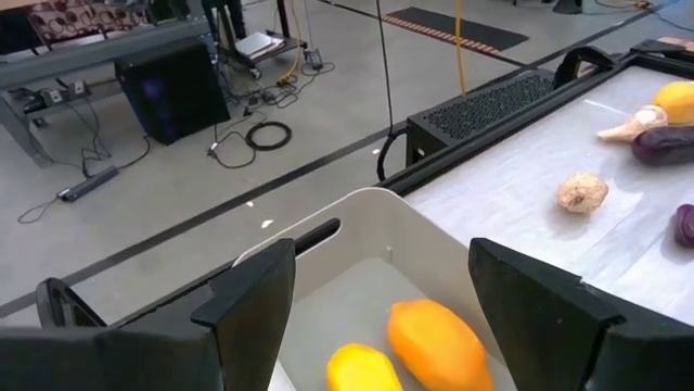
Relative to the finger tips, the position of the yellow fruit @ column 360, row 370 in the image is lower.
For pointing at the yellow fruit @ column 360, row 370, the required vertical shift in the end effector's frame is down.
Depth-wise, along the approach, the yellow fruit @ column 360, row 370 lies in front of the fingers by 2.9 inches.
